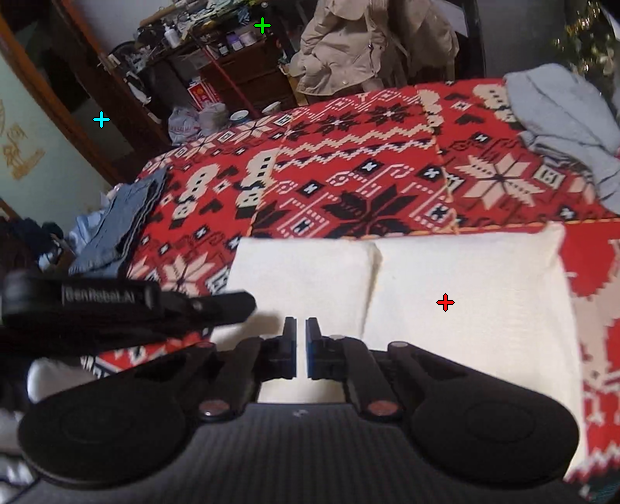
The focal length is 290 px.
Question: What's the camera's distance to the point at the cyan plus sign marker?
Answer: 89.6 inches

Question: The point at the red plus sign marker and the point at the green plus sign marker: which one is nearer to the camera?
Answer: The point at the red plus sign marker

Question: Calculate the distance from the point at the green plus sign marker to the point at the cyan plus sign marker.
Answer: 85.0 inches

